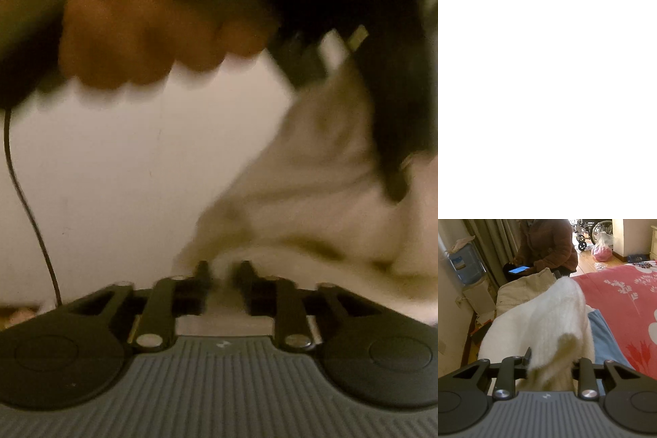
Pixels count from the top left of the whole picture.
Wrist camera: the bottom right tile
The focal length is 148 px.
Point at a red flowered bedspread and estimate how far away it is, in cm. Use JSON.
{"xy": [644, 299], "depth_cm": 52.9}
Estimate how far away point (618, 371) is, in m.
0.07
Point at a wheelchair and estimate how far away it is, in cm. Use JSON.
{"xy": [596, 220], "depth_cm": 157.6}
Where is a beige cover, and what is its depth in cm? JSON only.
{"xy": [521, 291], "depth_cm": 50.7}
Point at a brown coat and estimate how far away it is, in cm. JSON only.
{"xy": [547, 239], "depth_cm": 87.3}
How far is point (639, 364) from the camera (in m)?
0.36
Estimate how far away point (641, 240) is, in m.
1.28
